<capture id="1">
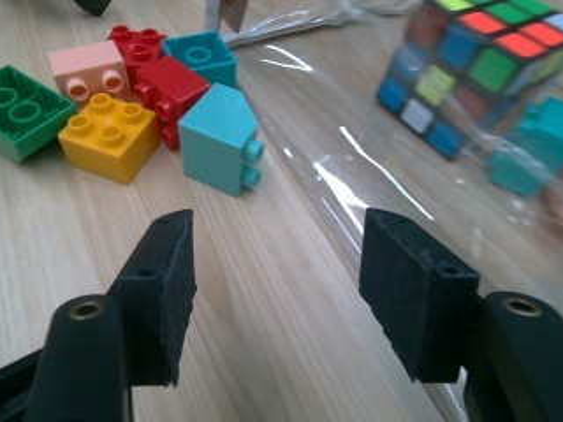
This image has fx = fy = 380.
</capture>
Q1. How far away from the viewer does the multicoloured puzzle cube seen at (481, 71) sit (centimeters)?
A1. 16.9

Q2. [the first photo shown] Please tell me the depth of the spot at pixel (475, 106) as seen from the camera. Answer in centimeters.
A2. 17.7

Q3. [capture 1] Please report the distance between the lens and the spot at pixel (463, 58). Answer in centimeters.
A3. 17.2

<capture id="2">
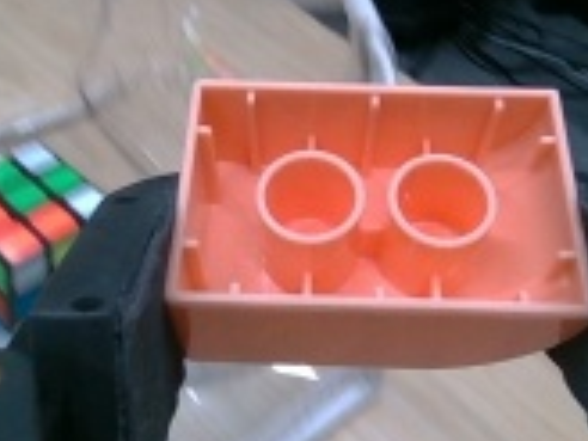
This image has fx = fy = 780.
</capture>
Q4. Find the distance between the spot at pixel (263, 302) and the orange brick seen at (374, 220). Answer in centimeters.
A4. 1.6

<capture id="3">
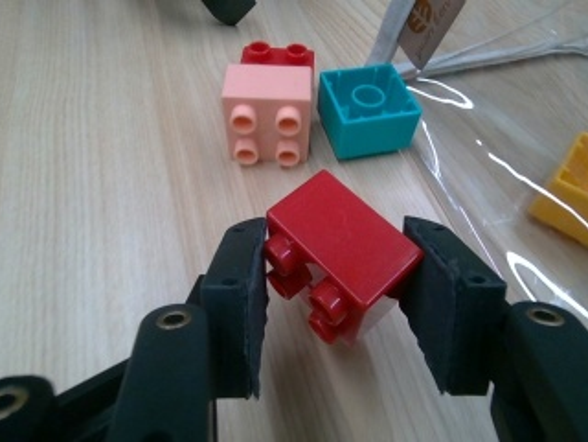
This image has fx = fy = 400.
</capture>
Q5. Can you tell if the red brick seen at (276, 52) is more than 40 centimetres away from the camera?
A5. nope

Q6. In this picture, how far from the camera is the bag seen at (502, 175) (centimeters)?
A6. 16.2

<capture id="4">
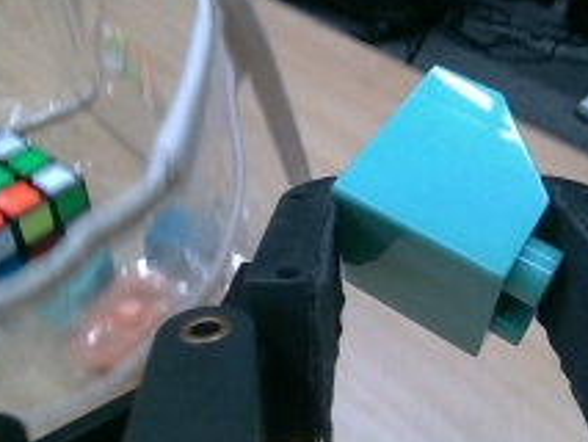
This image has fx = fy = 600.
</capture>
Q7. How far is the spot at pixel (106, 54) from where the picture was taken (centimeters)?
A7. 45.9

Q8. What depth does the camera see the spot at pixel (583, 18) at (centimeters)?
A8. 187.6

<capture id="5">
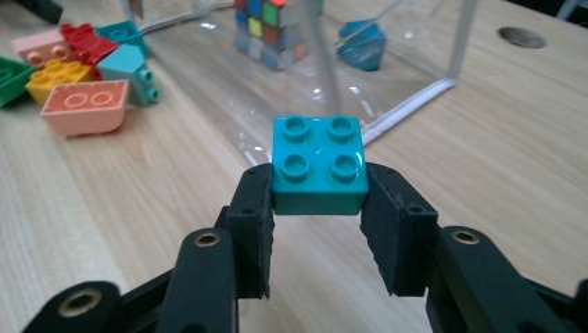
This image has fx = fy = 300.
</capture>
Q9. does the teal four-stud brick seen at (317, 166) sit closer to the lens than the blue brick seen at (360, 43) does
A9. yep

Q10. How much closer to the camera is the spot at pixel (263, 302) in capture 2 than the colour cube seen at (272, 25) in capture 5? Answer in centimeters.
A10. 16.0

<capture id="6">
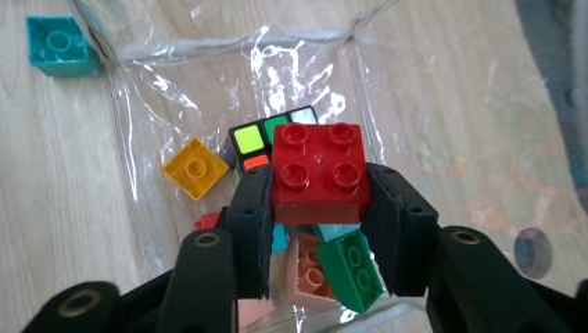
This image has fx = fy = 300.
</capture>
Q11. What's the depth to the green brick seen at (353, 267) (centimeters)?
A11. 20.1

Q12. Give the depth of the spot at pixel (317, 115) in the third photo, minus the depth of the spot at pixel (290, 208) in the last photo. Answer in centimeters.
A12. 8.2

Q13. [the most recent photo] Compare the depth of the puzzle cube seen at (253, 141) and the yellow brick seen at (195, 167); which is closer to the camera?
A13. puzzle cube

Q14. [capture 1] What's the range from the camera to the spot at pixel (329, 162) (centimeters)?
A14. 19.1

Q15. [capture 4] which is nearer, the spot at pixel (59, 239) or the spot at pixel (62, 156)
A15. spot at pixel (59, 239)

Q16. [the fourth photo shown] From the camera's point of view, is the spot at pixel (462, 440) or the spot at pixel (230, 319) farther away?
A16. spot at pixel (462, 440)

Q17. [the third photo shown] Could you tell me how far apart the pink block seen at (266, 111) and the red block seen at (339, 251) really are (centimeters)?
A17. 8.2

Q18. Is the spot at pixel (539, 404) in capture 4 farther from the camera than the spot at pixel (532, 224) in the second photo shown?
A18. yep

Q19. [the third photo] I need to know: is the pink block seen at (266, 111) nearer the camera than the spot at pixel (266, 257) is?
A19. nope

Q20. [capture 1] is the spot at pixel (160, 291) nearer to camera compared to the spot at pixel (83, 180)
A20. yep

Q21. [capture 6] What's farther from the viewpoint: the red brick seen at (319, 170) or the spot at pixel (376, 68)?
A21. spot at pixel (376, 68)

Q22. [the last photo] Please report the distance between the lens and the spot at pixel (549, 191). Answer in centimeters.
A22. 31.1

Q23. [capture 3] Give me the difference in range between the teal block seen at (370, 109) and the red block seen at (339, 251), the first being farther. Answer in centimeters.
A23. 8.0

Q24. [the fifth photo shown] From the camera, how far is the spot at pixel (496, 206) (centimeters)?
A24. 18.8

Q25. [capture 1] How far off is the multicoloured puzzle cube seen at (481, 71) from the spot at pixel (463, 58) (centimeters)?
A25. 0.9

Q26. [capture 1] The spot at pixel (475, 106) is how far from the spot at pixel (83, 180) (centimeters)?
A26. 17.8

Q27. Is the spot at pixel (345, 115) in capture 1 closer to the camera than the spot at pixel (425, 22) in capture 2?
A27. yep

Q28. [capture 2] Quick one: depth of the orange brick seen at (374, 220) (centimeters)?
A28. 8.6

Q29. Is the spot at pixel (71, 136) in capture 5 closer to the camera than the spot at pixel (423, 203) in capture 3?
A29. nope

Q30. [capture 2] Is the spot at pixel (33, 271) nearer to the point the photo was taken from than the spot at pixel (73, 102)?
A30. yep

